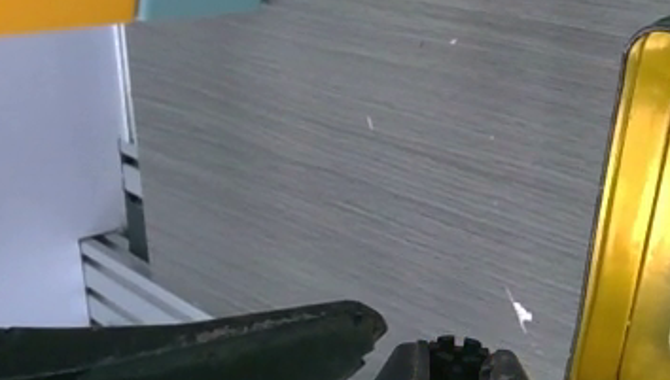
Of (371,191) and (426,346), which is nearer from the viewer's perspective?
(426,346)

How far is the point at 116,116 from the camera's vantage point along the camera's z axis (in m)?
0.674

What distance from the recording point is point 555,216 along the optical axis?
0.345 metres

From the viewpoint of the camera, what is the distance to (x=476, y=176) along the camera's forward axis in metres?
0.374

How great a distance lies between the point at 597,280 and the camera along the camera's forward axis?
0.282 meters

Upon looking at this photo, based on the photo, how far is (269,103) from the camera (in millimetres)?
473

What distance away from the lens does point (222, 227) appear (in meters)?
0.541

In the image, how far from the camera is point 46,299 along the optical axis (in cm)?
68.5

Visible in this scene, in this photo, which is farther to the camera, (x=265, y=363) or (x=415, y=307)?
(x=415, y=307)

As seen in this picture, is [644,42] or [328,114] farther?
[328,114]

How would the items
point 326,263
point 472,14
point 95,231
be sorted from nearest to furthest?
1. point 472,14
2. point 326,263
3. point 95,231

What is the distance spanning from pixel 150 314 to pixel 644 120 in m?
0.455

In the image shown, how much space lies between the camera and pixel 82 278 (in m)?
0.704

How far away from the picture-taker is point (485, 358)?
139 mm

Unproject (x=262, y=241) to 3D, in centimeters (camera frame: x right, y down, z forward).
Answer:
(-4.2, 3.2, 51.2)

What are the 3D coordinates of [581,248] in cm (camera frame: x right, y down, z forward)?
(10.6, 2.5, 33.9)

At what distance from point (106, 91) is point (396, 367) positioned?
57.5cm

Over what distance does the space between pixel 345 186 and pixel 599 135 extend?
0.159m

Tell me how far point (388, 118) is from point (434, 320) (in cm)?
10.5

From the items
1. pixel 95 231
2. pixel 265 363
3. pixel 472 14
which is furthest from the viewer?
pixel 95 231

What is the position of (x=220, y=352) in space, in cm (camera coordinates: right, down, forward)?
(-2.3, 3.5, 17.6)

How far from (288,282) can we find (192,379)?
326 mm

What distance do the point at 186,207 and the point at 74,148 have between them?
14.5 centimetres
